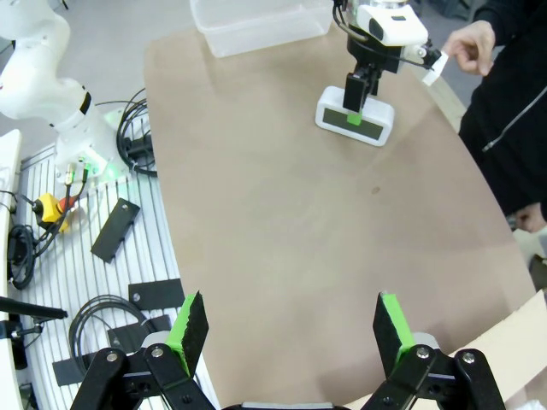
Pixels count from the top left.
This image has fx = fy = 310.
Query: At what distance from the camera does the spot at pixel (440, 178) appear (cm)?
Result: Approx. 52.0 cm
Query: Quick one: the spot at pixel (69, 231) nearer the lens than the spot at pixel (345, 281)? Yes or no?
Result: No
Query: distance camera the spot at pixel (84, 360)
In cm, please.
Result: Approx. 53.4 cm
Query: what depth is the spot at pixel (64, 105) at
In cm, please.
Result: Approx. 51.1 cm
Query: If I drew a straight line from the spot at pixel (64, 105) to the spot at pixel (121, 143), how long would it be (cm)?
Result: Approx. 20.7 cm
